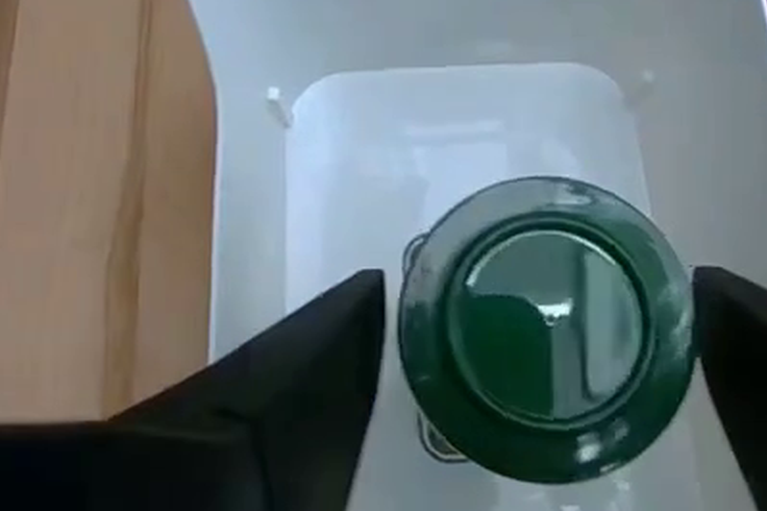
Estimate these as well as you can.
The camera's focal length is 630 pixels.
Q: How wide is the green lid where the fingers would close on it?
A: 4.1 cm
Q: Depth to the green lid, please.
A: 8.9 cm
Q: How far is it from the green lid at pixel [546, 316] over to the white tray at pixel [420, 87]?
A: 14.8 cm
